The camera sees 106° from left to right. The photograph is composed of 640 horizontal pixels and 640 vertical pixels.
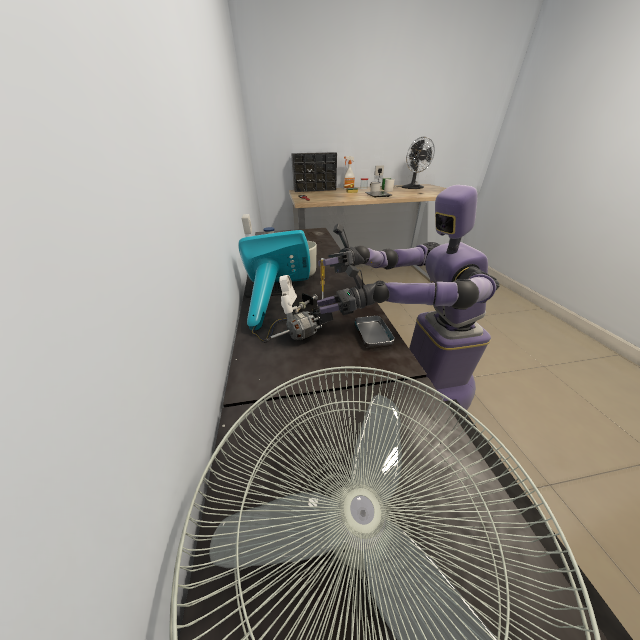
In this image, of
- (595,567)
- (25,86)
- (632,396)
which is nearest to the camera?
(25,86)

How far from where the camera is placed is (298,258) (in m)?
0.898

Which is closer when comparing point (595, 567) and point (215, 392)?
point (215, 392)

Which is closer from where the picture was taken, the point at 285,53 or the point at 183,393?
the point at 183,393

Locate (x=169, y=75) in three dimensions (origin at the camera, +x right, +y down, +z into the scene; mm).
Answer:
(-303, -492, 480)

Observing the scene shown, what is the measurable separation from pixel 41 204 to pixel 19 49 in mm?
120

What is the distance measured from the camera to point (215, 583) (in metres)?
0.320

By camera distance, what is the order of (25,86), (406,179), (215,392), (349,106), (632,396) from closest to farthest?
1. (25,86)
2. (215,392)
3. (632,396)
4. (349,106)
5. (406,179)

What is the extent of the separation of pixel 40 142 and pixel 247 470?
18.10 inches

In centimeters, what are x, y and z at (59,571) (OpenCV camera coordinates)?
(-18.9, 18.3, 17.3)

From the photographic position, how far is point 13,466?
0.502ft

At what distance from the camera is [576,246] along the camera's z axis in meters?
1.871

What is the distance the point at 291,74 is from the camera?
1916mm

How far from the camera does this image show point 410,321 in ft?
6.693

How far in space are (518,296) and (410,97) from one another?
2.100 meters

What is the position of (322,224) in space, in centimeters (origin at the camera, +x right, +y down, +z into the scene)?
(2.8, -105.3, 263.1)

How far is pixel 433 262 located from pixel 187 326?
0.914m

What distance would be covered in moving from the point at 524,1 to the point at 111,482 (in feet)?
11.967

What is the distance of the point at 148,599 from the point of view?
0.259 metres

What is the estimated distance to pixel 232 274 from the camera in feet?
2.786

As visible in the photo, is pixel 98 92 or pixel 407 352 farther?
pixel 407 352

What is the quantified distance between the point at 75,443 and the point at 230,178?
1098mm

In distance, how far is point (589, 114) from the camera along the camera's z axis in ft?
5.608
